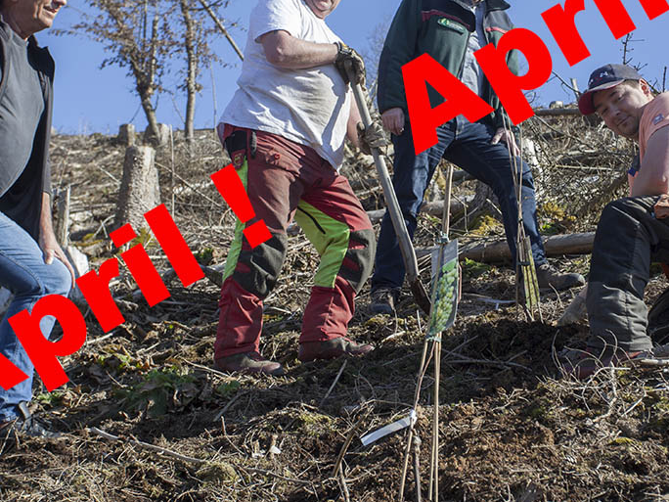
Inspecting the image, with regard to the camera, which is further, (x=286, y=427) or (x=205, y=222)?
(x=205, y=222)

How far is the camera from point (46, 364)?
3.49 m

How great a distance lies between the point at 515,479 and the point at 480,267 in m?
2.74

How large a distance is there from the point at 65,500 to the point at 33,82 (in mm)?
1666

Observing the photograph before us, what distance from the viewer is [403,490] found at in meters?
2.38

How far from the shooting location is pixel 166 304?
5.19m

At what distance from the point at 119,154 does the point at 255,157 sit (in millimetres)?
7622

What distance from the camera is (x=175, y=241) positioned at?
18.6ft

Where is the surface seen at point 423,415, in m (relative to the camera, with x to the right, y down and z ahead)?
(0.31, 0.57, 2.91)

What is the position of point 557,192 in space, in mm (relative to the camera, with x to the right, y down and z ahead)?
(1666, -437, 6120)

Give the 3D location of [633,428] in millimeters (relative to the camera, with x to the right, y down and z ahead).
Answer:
(948, 560, 2630)

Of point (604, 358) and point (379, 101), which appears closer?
point (604, 358)

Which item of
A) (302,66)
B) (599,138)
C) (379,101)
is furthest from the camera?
(599,138)

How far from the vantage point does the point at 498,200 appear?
452 cm

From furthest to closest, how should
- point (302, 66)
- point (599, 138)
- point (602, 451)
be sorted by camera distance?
point (599, 138), point (302, 66), point (602, 451)

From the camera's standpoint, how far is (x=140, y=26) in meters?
12.8

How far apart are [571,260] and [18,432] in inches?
127

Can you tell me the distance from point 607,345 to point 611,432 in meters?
0.47

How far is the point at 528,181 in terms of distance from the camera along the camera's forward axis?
4.44 m

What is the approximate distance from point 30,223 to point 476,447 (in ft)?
6.68

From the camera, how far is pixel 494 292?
15.2 ft

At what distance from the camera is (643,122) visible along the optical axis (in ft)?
10.6

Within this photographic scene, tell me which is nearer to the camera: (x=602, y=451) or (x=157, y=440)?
(x=602, y=451)
